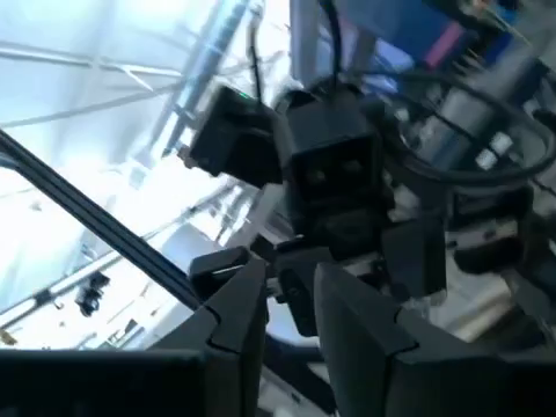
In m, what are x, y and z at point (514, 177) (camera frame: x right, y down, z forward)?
(0.120, -0.016, 0.197)

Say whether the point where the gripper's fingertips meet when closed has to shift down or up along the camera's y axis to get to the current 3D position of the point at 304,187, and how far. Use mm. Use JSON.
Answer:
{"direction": "up", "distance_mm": 31}

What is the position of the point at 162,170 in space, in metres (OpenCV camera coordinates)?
(-1.140, -0.371, 3.654)

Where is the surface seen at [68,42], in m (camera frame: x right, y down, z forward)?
(-1.212, -0.963, 2.102)

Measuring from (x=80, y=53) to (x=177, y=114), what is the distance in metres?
1.33

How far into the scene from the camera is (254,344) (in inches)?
3.02

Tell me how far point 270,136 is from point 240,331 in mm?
203

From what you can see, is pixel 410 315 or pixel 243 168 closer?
pixel 410 315

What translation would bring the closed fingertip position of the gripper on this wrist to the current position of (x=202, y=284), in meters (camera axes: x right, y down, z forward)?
(-0.046, 0.022, 0.092)

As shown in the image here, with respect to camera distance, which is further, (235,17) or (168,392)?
(235,17)

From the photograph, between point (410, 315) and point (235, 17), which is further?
point (235, 17)

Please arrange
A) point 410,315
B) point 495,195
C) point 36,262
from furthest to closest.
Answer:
point 36,262 → point 495,195 → point 410,315

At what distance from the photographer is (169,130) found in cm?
357.4

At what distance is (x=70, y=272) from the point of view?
3320 mm

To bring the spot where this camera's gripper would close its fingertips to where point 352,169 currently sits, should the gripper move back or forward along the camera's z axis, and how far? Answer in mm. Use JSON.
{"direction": "forward", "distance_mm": 91}

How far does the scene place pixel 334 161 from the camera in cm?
19.5

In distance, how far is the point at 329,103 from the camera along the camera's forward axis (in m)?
0.20

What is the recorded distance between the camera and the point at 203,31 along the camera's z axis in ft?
10.30

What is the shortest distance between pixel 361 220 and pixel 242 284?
0.14 m

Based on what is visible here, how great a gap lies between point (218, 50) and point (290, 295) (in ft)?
11.04

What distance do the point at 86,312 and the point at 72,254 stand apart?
1388 millimetres

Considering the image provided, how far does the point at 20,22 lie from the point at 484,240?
7.617ft

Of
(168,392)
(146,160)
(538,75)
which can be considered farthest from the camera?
(146,160)

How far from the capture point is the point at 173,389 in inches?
1.34

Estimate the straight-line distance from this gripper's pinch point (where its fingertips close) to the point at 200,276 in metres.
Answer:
0.10

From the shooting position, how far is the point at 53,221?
2.96 m

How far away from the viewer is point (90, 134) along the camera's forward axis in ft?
9.08
